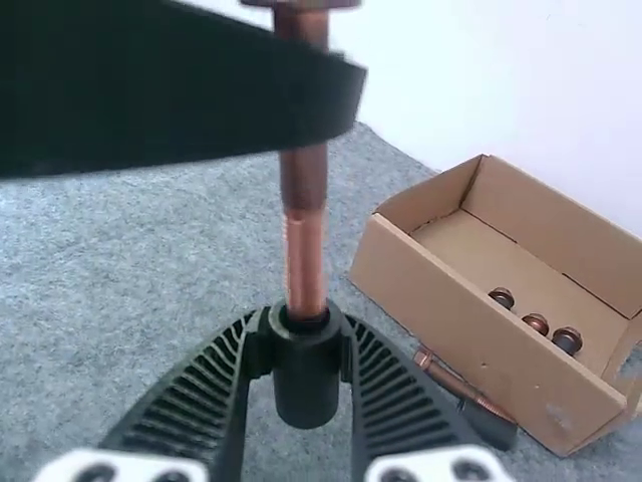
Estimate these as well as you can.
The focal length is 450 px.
### Please tell me the depth of pixel [396, 452] as seen from the camera. Round it.
About 8 cm.

### How much distance separates the camera from pixel [429, 132]? Round it.
The camera is 52 cm from pixel [429, 132].

### What's the camera's distance to pixel [573, 310]? Round it.
It's roughly 40 cm from the lens.

### How far away from the viewer does pixel [608, 355] sit? Round it.
37 cm.

### Which is nearer to us in this shot, pixel [564, 195] or pixel [438, 269]?
Looks like pixel [438, 269].

### Along the viewing direction, how far away is pixel [498, 15]? Round it.
I'd estimate 43 cm.

